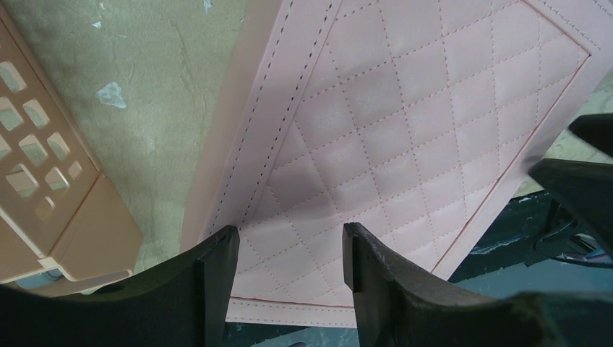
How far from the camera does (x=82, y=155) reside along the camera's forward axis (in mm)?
199

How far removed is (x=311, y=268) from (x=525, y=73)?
0.14 m

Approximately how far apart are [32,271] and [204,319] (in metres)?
0.11

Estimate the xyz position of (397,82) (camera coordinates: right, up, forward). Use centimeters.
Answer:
(3.6, 4.0, 13.0)

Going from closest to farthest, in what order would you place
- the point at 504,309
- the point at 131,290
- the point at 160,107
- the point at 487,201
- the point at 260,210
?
the point at 504,309
the point at 131,290
the point at 260,210
the point at 487,201
the point at 160,107

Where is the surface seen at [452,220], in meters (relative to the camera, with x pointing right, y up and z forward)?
(0.084, -0.026, 0.185)

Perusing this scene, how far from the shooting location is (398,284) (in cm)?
7.7

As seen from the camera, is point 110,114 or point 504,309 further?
point 110,114

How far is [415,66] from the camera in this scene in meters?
0.13

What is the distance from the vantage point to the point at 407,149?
0.15m

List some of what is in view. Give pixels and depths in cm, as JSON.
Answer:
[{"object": "quilted lid", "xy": [405, 108], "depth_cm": 13.8}]

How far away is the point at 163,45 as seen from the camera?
0.19m

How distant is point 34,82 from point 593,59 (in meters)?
0.29

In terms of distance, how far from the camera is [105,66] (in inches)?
7.37

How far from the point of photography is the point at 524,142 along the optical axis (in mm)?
168

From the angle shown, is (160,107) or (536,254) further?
(536,254)

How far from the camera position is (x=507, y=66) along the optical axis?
141 mm

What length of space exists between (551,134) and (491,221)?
2.40 inches
